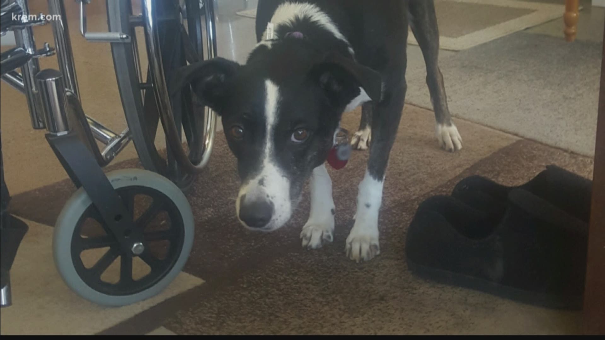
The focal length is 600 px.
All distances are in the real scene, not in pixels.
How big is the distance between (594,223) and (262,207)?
530mm

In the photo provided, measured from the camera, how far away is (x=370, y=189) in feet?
4.34

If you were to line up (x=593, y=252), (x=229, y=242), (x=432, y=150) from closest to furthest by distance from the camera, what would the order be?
(x=593, y=252)
(x=229, y=242)
(x=432, y=150)

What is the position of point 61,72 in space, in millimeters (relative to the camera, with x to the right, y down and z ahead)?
(-374, -151, 922)

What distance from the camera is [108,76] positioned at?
1.12 metres

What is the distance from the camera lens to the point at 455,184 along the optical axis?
1491 mm

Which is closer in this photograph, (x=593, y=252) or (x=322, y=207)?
(x=593, y=252)

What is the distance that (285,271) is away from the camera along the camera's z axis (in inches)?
47.9

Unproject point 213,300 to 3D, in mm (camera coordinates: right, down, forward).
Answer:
(-167, 243, 1109)

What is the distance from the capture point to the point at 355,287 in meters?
1.16

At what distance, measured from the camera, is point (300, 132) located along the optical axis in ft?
3.60

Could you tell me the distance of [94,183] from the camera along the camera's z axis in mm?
975

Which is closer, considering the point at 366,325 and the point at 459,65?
the point at 366,325

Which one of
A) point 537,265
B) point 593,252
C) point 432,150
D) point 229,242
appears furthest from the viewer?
point 432,150

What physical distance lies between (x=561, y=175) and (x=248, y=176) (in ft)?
2.15

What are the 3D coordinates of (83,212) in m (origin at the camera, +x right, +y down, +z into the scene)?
(-0.36, 0.07, 0.98)

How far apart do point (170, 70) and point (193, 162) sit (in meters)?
0.22

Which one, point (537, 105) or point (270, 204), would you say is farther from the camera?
point (537, 105)

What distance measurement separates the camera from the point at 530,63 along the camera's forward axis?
190cm

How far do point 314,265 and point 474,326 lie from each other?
359mm

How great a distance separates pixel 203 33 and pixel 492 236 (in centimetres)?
83

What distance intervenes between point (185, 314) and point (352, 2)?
0.73 m

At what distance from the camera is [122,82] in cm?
115
